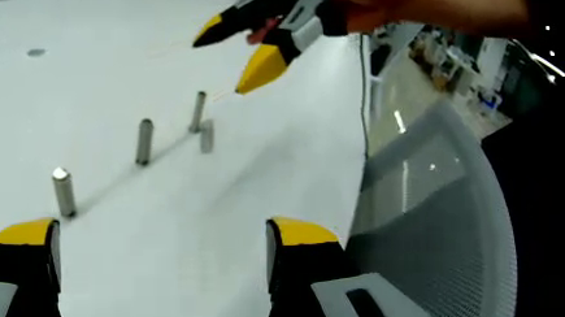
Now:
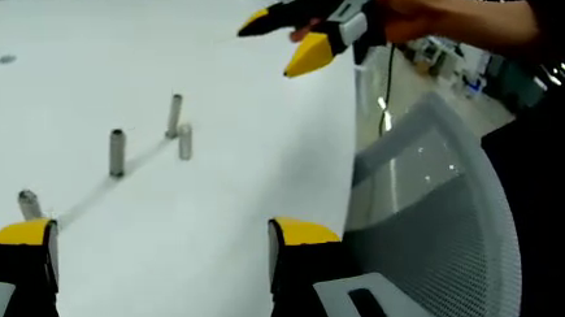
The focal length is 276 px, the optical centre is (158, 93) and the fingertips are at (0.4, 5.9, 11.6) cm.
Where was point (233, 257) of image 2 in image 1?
[247, 247]
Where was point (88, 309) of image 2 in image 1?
[101, 299]
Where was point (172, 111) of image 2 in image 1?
[196, 107]
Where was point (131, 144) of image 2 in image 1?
[157, 135]
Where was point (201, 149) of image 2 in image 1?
[222, 144]
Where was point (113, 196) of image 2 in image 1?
[137, 183]
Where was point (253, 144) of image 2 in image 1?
[271, 142]
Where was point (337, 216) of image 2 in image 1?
[345, 217]
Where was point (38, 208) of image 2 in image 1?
[70, 186]
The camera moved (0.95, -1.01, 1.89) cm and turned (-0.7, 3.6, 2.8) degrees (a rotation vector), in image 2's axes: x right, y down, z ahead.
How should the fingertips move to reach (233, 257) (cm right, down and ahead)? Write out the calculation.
In image 1: (247, 247)
Lens distortion: too large to triangulate
Depth ≈ 20.3 cm
Right of the camera ≈ 6.5 cm
Down from the camera ≈ 14.3 cm
From the fingertips = (right, down, depth) − fingertips = (6.5, 14.3, 20.3) − (0.4, 5.9, 11.6) = (6.1, 8.4, 8.7) cm
Is that point where the fingertips would close? no
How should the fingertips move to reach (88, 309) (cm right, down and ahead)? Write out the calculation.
In image 1: (101, 299)
Lens distortion: too large to triangulate
Depth ≈ 15.3 cm
Right of the camera ≈ -5.2 cm
Down from the camera ≈ 16.0 cm
From the fingertips = (right, down, depth) − fingertips = (-5.2, 16.0, 15.3) − (0.4, 5.9, 11.6) = (-5.6, 10.1, 3.7) cm
Is that point where the fingertips would close? no
